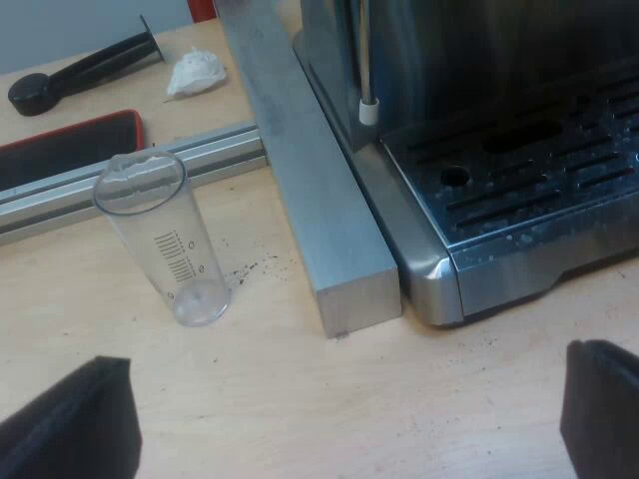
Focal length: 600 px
The depth of point (482, 293) exceeds that of point (606, 368) by 26cm.
Measured point to point, point (219, 302) and the espresso machine at (519, 180) are 21cm apart.
The vector from point (482, 293) to point (82, 80) has a length of 47cm.
From the lens, the espresso machine at (519, 180) is about 38cm away.
Relative to the camera, point (82, 80) sits at a depth of 61cm.
Point (451, 313) lies at roughly 36cm from the camera.
